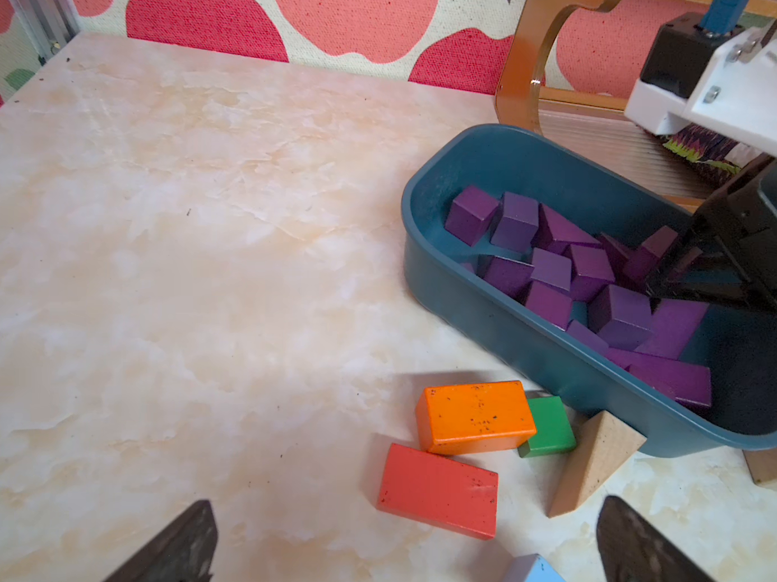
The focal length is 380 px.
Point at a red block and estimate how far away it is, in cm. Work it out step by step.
Position in the image: (440, 492)
Edges: (383, 475), (496, 507)
Size in pixels = sqrt((496 - 383)^2 + (507 - 475)^2) = 117 px
Actual size: about 5.9 cm
Depth = focal length * actual size / size in pixels = 380 * 5.9 / 117 = 19.2 cm
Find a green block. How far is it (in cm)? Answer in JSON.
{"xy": [552, 441], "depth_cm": 21.5}
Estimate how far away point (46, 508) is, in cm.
17.6
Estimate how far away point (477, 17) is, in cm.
44.3
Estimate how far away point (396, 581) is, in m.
0.181
